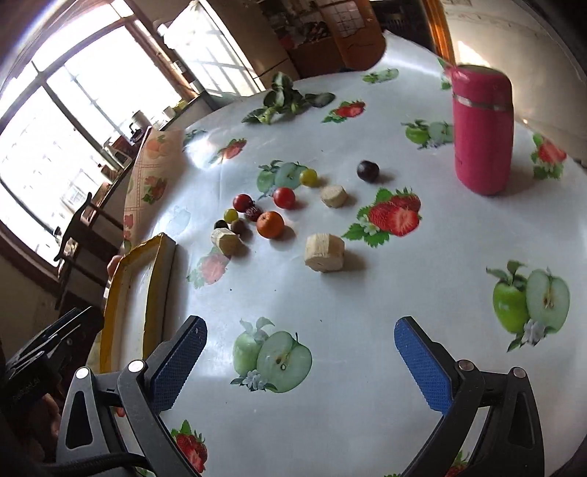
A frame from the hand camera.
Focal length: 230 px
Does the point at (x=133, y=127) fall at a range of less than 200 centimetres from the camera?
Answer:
Yep.
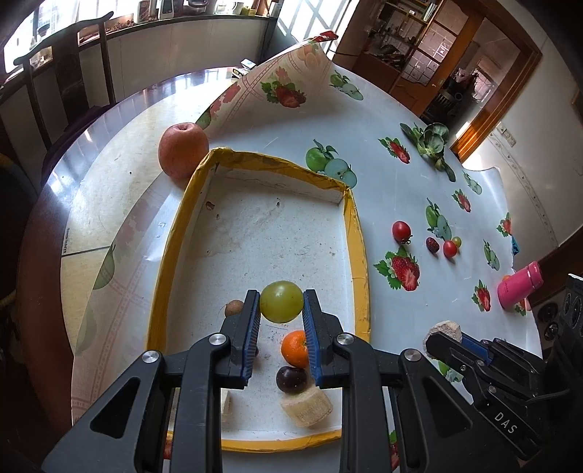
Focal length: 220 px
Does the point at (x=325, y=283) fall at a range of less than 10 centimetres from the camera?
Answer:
Nope.
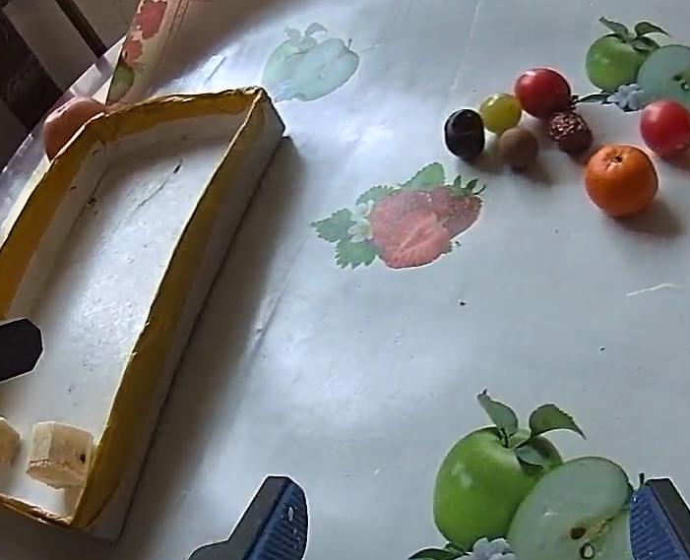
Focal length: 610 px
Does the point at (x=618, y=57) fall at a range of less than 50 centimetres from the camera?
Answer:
Yep.
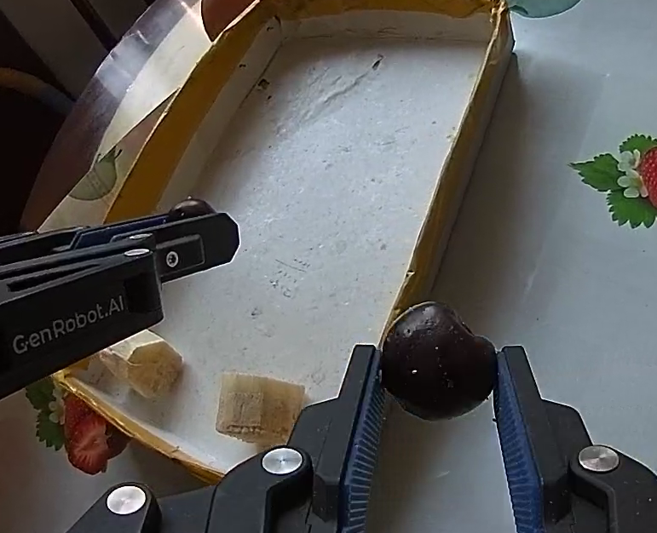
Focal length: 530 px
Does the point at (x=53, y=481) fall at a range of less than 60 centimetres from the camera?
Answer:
Yep.
